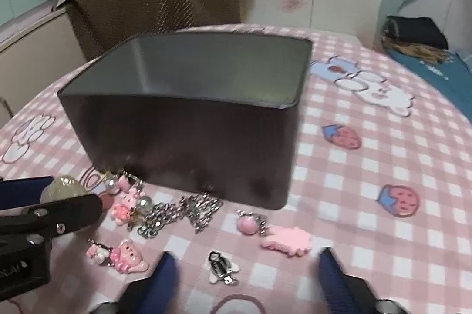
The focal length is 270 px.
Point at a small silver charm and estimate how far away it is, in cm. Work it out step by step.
Location: (220, 268)
Edge pixels: (209, 268), (239, 268)
Span in the image = 239 − 209 = 30 px
True span ≈ 1.5 cm
Depth = focal length × true span / span in the image = 270 × 1.5 / 30 = 13.5 cm
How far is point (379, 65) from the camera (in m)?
0.284
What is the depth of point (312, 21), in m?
1.262
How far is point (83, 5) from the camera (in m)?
0.652
